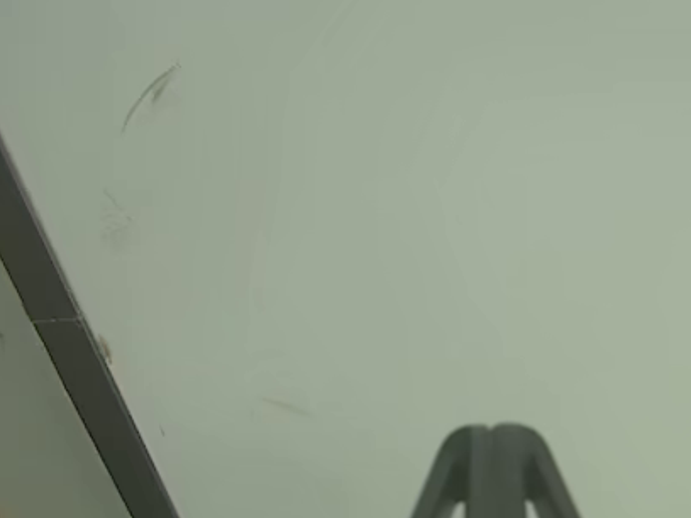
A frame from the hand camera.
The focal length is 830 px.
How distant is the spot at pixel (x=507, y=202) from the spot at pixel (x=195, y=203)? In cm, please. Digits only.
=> 20.6
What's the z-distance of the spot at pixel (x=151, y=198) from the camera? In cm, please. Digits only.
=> 57.9
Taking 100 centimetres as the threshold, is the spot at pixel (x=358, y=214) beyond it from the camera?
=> No
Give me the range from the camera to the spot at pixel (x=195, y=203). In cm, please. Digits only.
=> 56.9
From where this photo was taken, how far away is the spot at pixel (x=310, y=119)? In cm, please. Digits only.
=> 51.8
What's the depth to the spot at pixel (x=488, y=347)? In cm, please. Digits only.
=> 53.3
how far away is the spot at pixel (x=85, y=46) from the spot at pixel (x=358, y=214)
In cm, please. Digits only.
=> 19.4
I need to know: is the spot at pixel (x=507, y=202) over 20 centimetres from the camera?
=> Yes
